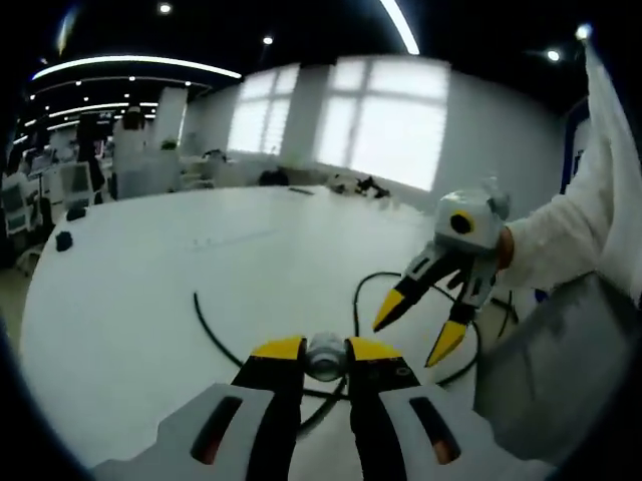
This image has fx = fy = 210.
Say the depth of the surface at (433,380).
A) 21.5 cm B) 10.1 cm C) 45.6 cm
A)
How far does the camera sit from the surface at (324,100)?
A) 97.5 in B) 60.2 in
A)
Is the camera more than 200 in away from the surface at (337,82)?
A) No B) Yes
A)
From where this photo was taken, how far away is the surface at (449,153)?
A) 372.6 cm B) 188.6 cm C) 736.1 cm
B)
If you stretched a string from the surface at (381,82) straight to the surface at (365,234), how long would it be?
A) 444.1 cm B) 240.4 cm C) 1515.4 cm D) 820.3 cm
B)
